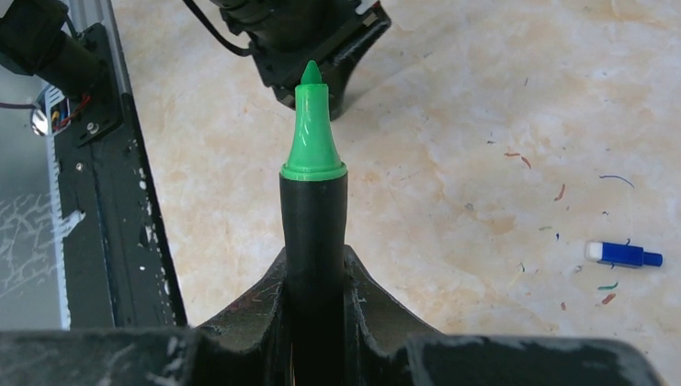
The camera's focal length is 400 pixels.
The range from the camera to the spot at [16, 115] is 21.6 inches.
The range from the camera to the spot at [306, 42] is 10.9 inches.
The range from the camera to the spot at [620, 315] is 10.2 inches.
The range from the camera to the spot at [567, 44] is 13.2 inches.
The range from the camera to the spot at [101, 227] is 16.6 inches.
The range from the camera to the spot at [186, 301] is 14.3 inches.
